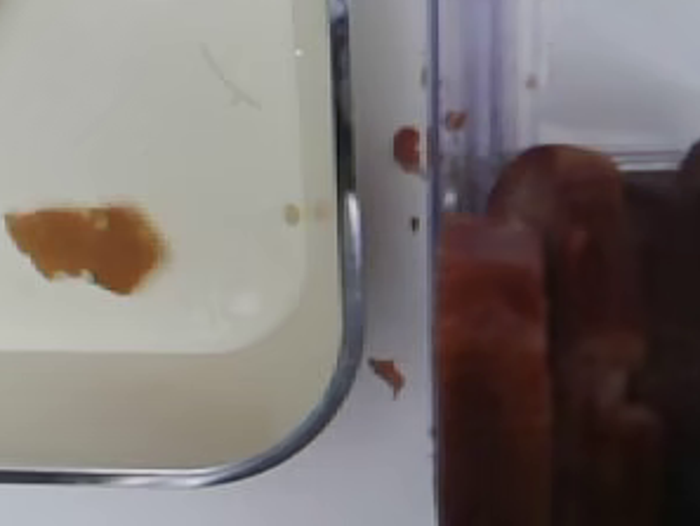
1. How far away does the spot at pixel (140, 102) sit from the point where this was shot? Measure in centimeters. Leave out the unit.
17.9
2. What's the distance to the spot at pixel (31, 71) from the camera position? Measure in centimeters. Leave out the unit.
17.8
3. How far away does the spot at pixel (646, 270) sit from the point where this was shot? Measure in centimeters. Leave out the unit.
13.5
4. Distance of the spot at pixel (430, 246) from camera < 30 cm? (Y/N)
Y.
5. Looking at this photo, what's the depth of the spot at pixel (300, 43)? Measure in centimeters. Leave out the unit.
17.3
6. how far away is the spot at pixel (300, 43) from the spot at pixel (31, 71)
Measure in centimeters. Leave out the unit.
4.3
